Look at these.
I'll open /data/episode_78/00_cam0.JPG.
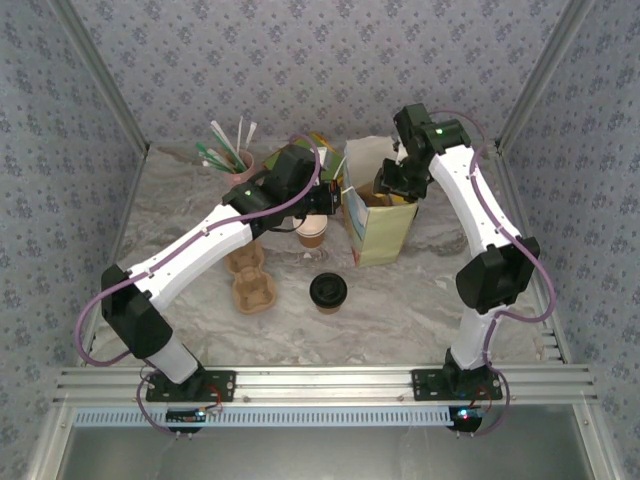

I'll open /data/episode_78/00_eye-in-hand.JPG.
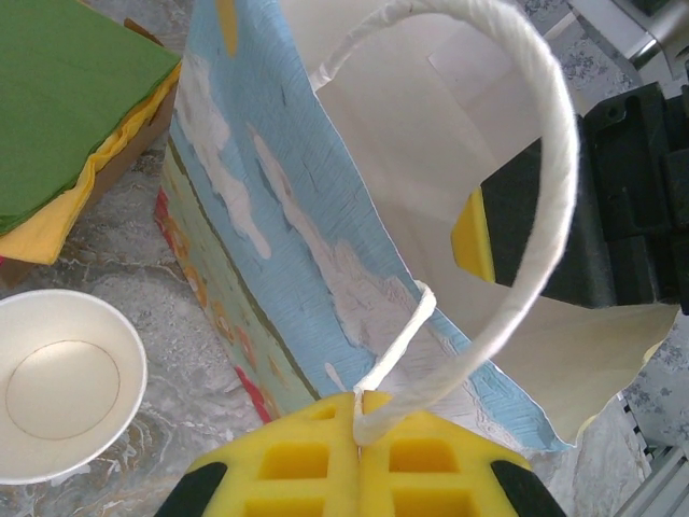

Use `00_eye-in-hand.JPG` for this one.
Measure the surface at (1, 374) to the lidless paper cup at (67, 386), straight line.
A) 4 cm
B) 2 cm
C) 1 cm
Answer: A)
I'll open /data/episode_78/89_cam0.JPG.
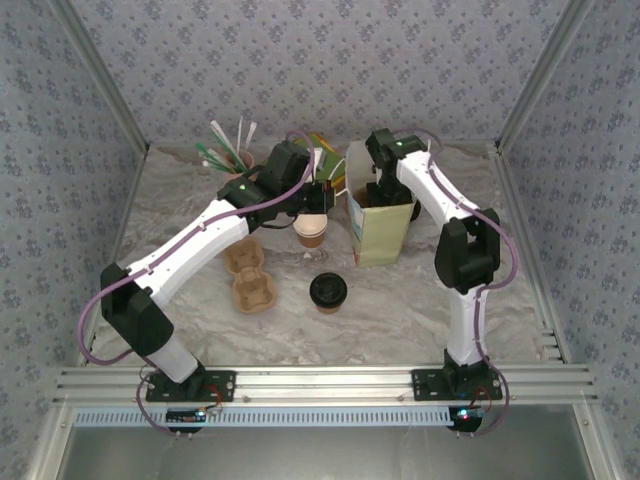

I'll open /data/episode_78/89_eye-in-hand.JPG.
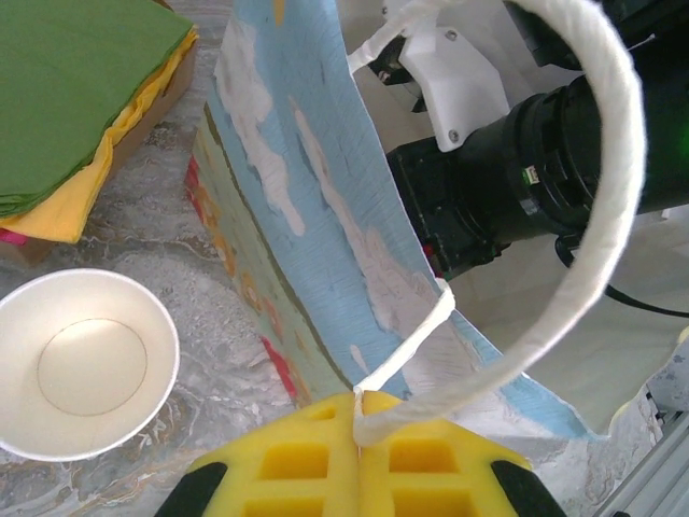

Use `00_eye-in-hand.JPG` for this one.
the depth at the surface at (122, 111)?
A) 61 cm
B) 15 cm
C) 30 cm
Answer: C)
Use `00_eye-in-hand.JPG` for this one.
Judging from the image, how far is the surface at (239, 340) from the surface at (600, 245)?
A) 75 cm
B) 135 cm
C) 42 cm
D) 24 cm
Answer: D)
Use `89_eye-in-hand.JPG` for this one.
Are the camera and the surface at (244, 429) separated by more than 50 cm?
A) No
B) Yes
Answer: A)
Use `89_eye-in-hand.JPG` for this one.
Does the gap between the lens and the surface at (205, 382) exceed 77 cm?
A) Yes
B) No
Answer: B)
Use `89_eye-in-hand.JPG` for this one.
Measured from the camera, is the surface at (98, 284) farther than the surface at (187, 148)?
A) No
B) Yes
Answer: A)
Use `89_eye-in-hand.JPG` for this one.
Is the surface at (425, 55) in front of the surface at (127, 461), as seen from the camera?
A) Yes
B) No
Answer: A)
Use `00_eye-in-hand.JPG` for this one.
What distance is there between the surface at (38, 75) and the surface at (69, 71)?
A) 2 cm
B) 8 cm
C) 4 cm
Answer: A)
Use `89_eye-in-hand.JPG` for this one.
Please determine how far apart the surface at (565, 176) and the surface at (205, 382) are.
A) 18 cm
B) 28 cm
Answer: B)
